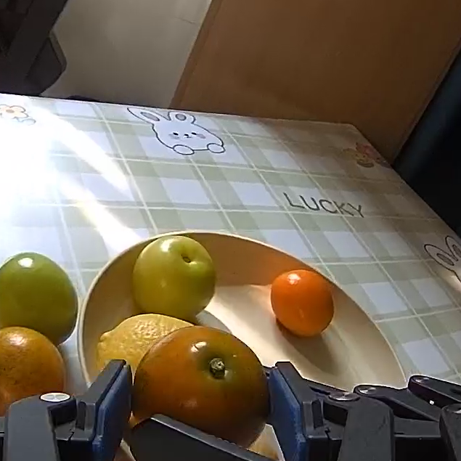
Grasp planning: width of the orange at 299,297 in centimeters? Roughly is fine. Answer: approx. 4 cm
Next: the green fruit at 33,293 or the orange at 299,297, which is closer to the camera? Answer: the green fruit
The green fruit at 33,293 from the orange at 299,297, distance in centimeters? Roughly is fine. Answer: approx. 16 cm
